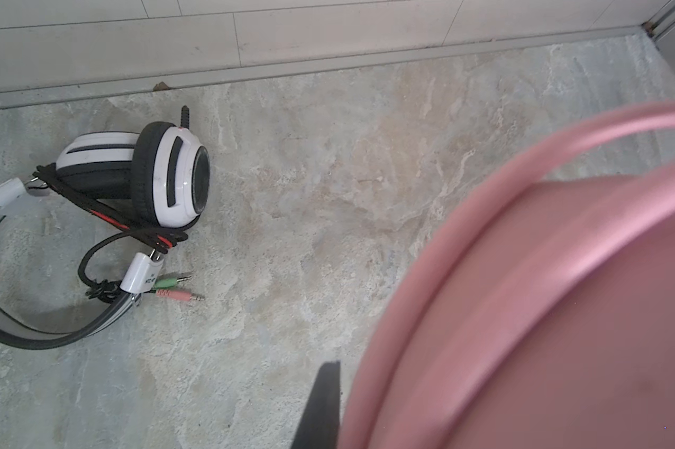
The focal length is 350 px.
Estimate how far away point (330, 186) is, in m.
0.446
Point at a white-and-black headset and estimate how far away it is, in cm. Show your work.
Location: (146, 168)
Edge pixels: (46, 165), (131, 306)
Size in the image = √((131 - 46)² + (306 - 165)²) = 165 px
Actual size ≈ 14.5 cm
Distance from the camera = focal length · actual size / size in the image = 350 · 14.5 / 165 = 30.8 cm
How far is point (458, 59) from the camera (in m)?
0.567
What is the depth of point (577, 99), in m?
0.571
